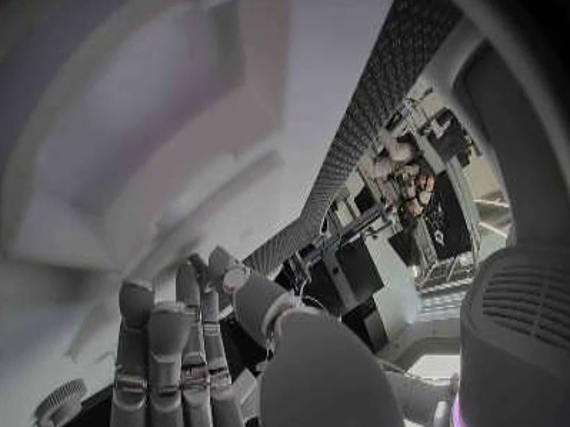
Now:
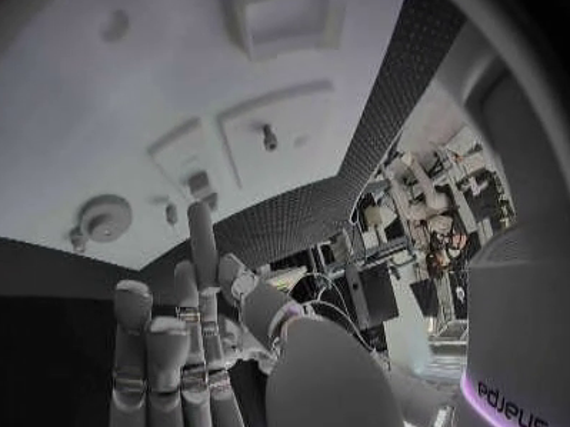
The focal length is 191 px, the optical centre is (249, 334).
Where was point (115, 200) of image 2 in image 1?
[64, 388]
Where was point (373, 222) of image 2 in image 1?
[342, 196]
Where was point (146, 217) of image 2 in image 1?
[101, 365]
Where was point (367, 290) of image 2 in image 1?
[348, 269]
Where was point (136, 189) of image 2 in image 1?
[79, 368]
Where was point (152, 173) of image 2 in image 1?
[86, 353]
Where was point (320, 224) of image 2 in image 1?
[289, 248]
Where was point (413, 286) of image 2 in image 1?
[391, 239]
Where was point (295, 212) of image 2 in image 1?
[259, 259]
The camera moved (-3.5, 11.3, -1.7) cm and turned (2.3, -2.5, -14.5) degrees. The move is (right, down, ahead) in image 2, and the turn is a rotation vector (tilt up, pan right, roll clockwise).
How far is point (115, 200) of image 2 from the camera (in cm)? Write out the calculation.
Match in image 1: (64, 388)
Lens distortion: too large to triangulate
Estimated depth ≈ 15.0 cm
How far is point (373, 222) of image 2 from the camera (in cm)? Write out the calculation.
Match in image 1: (342, 196)
Lens distortion: too large to triangulate
Estimated depth ≈ 100.8 cm
